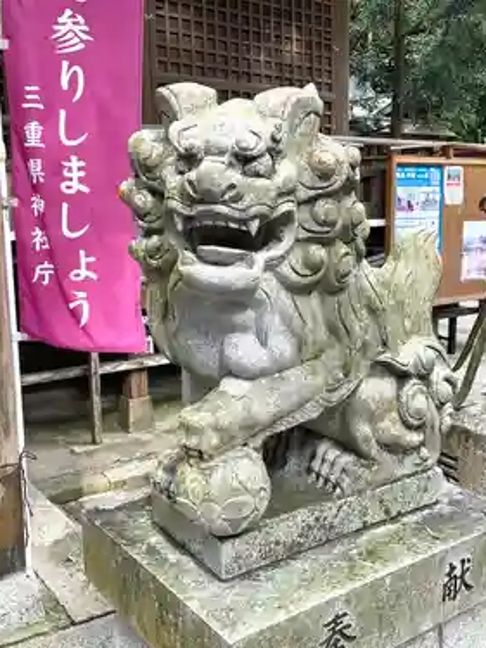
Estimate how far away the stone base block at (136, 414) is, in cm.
586.7
